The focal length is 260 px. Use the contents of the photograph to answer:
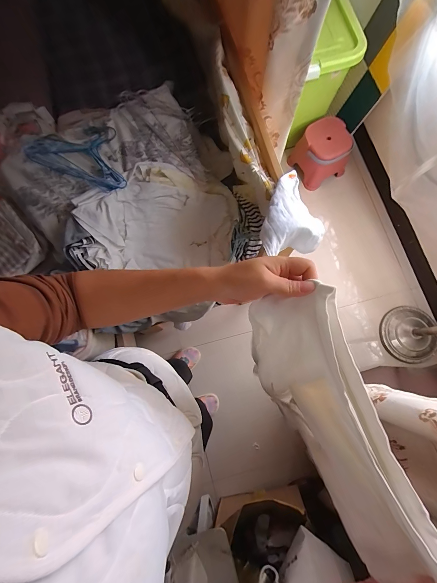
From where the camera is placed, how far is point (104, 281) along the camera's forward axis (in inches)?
13.21

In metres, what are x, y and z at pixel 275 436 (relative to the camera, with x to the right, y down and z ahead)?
(0.261, 0.666, 1.155)

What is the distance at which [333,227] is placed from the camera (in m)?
1.722

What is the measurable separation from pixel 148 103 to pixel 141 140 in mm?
149

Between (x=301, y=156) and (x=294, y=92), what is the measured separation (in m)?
0.725

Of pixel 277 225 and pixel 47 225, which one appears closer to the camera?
pixel 277 225

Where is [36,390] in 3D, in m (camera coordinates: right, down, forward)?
(-0.132, 0.073, 0.185)

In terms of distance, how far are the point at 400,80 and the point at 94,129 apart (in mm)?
1290

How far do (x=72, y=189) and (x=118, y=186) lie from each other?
0.143 metres

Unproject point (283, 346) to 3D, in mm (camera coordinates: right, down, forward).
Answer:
(86, 75, 344)

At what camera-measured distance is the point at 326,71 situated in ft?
3.791

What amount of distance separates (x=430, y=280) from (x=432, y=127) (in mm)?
679

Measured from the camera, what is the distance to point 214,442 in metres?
1.208

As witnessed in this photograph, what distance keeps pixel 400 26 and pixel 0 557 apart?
1.801 metres

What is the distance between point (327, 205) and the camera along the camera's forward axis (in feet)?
5.489

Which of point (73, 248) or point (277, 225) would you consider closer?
point (277, 225)

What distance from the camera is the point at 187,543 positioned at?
728mm

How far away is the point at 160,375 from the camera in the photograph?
1.473 ft

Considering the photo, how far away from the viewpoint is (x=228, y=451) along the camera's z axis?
3.877 ft

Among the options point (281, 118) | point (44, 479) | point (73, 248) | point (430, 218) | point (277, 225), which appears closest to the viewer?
point (44, 479)

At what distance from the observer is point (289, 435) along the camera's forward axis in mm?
1133

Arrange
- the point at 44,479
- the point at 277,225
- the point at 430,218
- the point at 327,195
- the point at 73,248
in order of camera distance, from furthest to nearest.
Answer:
1. the point at 327,195
2. the point at 430,218
3. the point at 73,248
4. the point at 277,225
5. the point at 44,479

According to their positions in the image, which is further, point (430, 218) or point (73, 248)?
point (430, 218)
